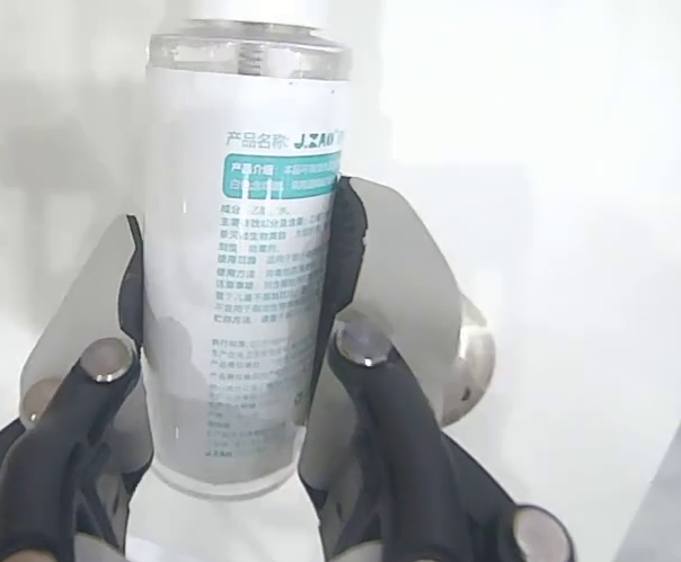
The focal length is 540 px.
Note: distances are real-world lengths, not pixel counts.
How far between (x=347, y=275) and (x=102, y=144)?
125mm

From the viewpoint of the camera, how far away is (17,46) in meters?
0.17

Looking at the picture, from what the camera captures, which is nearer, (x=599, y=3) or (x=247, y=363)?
(x=247, y=363)

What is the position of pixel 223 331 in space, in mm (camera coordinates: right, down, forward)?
(-23, 10, 105)

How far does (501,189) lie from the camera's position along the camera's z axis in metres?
0.19

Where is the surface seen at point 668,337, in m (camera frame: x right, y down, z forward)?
(0.111, 0.019, 0.204)

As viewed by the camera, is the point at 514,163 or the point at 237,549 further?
the point at 237,549

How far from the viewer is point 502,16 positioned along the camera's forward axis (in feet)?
0.57

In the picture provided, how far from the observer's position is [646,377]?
0.21m

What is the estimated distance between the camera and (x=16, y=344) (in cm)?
19.9

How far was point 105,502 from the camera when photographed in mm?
77

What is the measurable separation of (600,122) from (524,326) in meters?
0.07

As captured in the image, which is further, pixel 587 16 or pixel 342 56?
pixel 587 16

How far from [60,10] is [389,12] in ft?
0.37

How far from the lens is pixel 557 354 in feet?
0.67

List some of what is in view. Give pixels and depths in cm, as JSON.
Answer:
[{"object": "white spray bottle", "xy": [245, 126], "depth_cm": 9.1}]

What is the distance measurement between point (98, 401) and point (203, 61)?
5.8cm

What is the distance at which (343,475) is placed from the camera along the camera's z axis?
88mm
